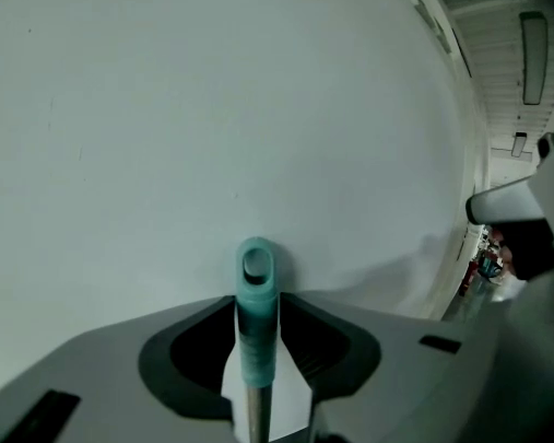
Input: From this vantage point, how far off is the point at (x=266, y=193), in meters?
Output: 0.084
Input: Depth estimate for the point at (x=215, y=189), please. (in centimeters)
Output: 7.3
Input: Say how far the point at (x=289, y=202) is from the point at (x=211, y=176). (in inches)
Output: 1.7
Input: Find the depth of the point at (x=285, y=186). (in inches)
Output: 3.5
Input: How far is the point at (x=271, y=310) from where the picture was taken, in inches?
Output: 3.7
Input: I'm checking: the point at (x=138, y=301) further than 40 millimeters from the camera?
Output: yes
